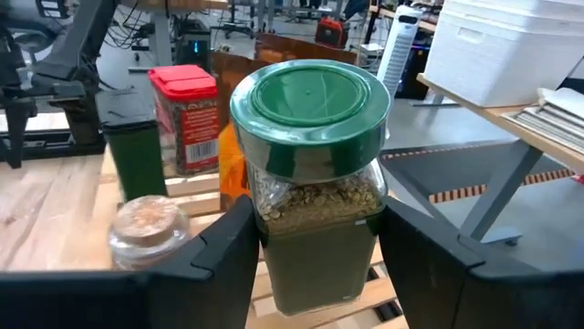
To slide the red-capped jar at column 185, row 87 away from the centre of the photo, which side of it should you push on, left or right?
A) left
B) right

B)

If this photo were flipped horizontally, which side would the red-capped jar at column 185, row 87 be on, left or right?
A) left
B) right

B)

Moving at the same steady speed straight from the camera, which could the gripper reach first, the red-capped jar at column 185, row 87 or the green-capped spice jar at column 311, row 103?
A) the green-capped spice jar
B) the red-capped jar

A)

